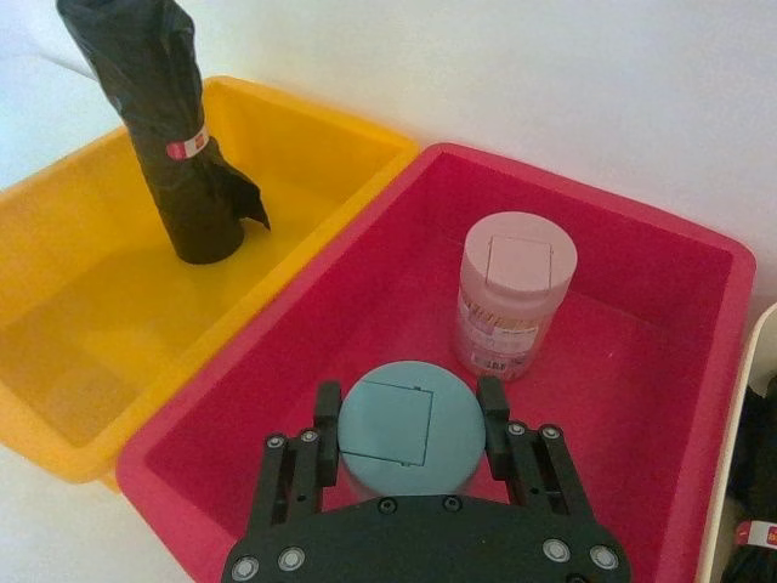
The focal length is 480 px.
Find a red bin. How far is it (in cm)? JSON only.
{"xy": [680, 366], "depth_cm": 22.1}
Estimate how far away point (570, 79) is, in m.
0.240
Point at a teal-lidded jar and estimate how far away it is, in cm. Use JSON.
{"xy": [401, 419], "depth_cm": 16.0}
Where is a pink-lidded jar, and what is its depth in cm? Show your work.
Position in the image: (516, 286)
Edges: (459, 284), (560, 304)
Size in pixels = √((560 - 459)² + (304 - 284)²) = 103 px
Physical size ≈ 4.5 cm
Depth = focal length × physical size / size in pixels = 480 × 4.5 / 103 = 21.0 cm
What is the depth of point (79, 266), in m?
0.307
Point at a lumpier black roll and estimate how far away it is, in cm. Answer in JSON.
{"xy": [170, 135], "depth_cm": 24.1}
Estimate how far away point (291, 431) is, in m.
0.241
